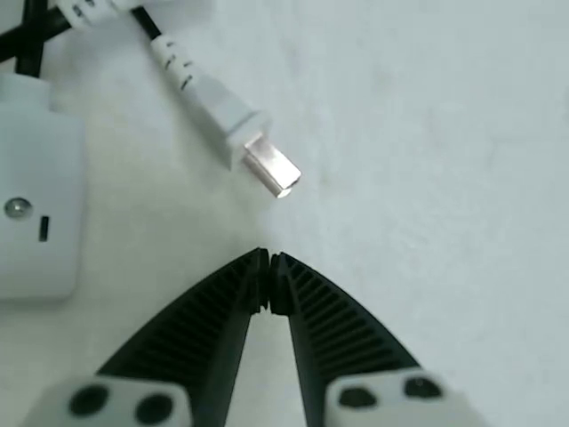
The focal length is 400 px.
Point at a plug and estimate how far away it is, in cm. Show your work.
Position in the image: (237, 129)
Edge pixels: (166, 35), (288, 193)
Apparent span = sqrt((288 - 166)^2 + (193 - 35)^2) = 200 px
Real span ≈ 5.2 cm
Depth = focal length * real span / apparent span = 400 * 5.2 / 200 = 10.4 cm
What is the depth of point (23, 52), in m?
0.10
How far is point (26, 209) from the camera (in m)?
0.10
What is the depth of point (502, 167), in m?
0.13
